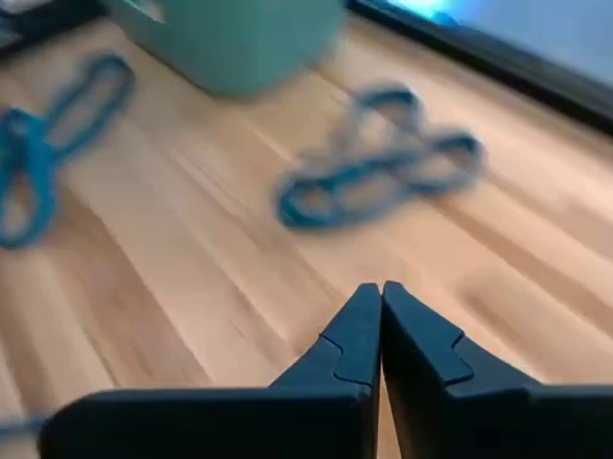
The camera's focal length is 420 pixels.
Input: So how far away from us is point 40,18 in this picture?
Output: Approx. 489 mm.
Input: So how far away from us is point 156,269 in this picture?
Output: Approx. 287 mm.
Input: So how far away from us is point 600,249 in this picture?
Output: Approx. 243 mm.
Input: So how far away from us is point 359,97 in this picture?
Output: Approx. 360 mm.
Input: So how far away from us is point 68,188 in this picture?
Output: Approx. 348 mm.
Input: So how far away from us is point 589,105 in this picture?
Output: Approx. 297 mm.
